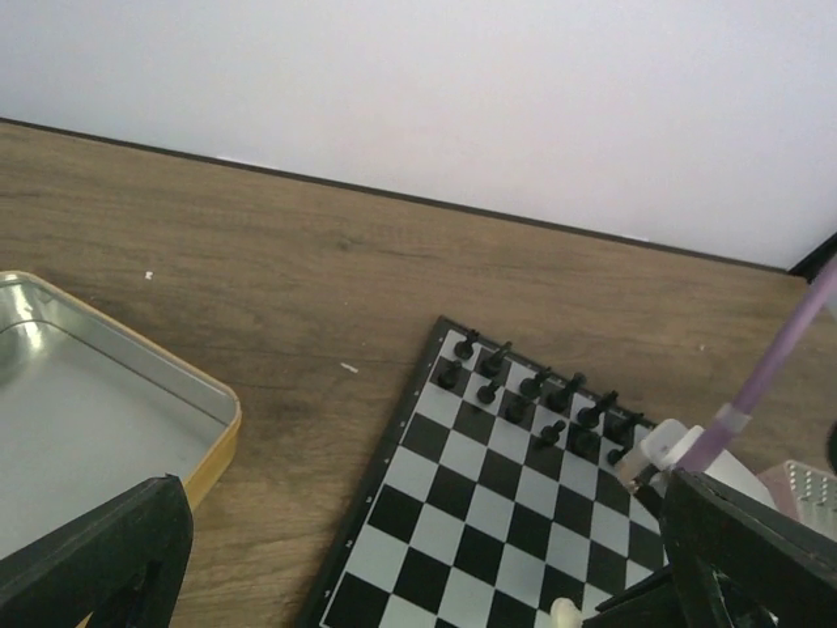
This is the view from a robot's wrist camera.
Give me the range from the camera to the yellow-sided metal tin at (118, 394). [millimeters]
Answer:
350 mm
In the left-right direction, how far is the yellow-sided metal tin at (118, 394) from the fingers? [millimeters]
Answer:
left by 211 mm
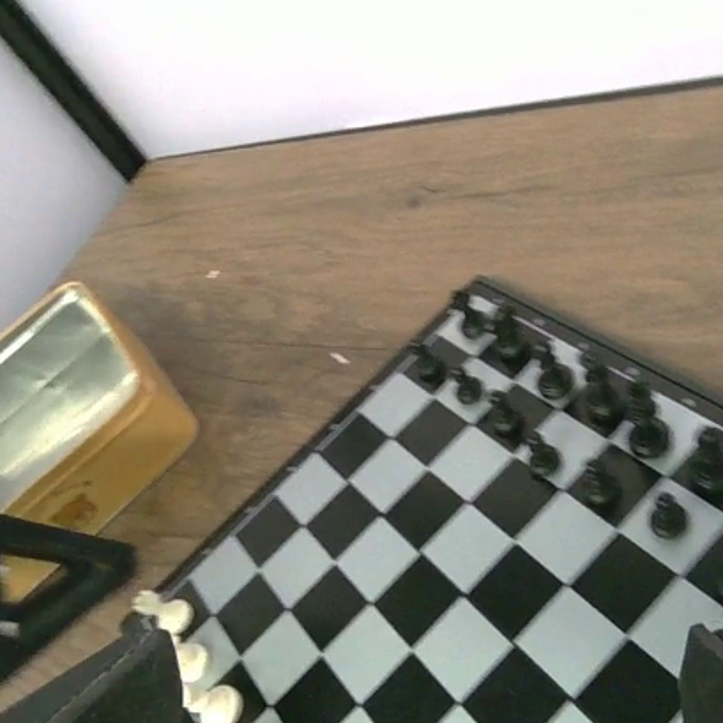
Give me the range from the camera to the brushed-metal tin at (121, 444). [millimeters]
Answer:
419 mm
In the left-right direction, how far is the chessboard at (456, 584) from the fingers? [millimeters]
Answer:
right by 14 mm
